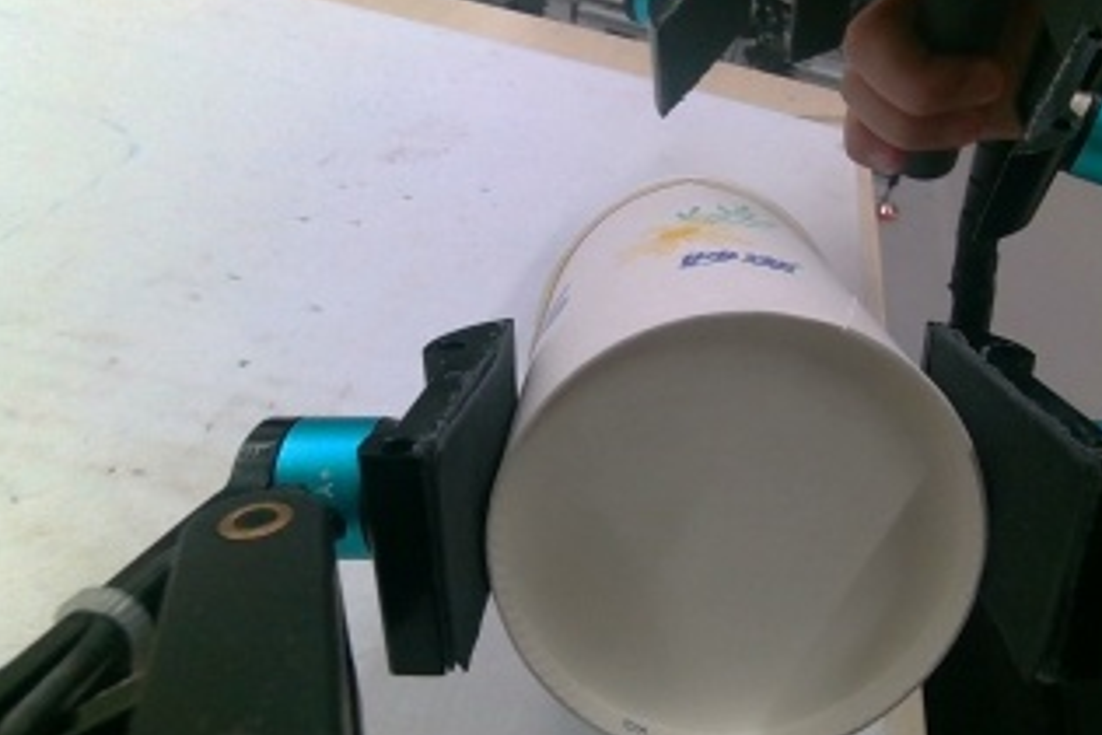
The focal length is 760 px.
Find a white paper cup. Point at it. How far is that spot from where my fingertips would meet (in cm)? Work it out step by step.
Where the fingertips would meet: pixel (715, 420), depth ~ 11.4 cm
White paper cup: pixel (736, 540), depth ~ 8.0 cm
Forward = object depth - fingertip depth = 8.0 - 11.4 = -3.4 cm
Right of the fingertips ~ -0.1 cm
Down from the fingertips ~ 1.1 cm
Straight-line distance = sqrt(forward**2 + right**2 + down**2) = sqrt((-3.4)**2 + (-0.1)**2 + 1.1**2) = 3.6 cm
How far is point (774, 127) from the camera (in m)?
0.45
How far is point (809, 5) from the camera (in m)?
0.20
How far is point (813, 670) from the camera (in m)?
0.08
